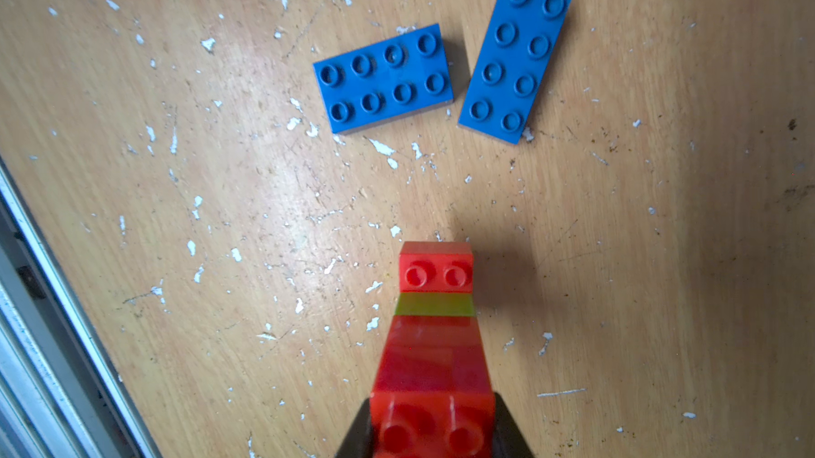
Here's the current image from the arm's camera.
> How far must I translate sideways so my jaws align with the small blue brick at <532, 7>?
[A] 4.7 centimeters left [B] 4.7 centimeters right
B
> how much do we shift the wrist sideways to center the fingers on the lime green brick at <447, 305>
0.9 centimeters right
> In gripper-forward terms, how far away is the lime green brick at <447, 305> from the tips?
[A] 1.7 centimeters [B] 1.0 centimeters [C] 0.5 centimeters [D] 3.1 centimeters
D
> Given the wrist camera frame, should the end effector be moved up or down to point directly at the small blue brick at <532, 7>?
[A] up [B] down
A
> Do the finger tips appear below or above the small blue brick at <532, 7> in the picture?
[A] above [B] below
B
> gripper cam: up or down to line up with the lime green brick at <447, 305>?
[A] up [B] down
A
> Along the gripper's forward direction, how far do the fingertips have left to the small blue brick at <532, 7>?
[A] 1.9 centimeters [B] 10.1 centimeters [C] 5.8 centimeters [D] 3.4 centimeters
B
